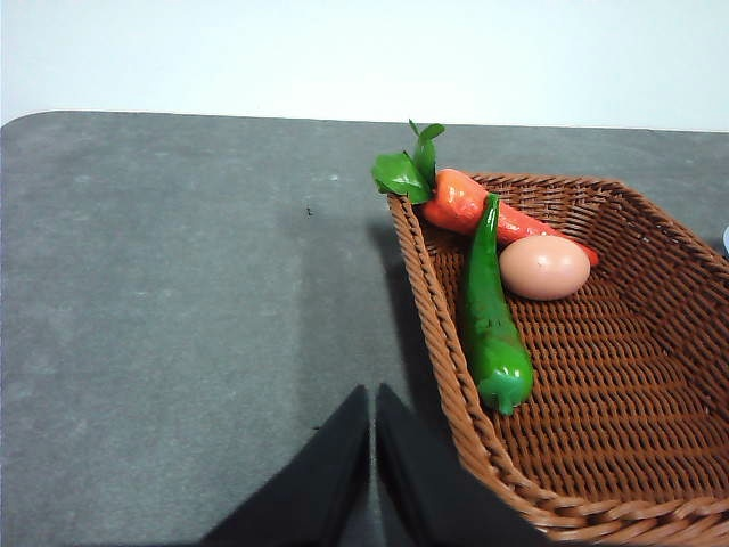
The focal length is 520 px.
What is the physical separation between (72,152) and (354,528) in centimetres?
60.2

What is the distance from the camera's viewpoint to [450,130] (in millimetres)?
730

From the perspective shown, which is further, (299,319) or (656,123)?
(656,123)

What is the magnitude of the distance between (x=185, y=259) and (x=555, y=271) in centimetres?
27.2

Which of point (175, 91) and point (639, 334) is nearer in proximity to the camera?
point (639, 334)

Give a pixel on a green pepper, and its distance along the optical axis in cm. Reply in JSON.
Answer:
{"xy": [492, 325], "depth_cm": 28.3}

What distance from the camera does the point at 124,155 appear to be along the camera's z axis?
1.888 feet

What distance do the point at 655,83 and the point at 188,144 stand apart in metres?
0.657

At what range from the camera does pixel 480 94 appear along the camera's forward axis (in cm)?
73.5

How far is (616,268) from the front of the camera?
39.2cm

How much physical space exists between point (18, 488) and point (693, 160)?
2.536 ft

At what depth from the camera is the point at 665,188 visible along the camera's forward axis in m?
0.592

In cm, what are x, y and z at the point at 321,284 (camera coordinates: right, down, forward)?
(-3.8, 0.8, 38.4)

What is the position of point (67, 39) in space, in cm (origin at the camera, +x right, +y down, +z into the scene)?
(-37.3, -28.7, 63.3)

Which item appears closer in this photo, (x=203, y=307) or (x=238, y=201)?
(x=203, y=307)

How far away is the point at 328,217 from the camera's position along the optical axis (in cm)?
47.9

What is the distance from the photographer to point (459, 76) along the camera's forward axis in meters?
0.718

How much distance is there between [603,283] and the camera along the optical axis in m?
0.392
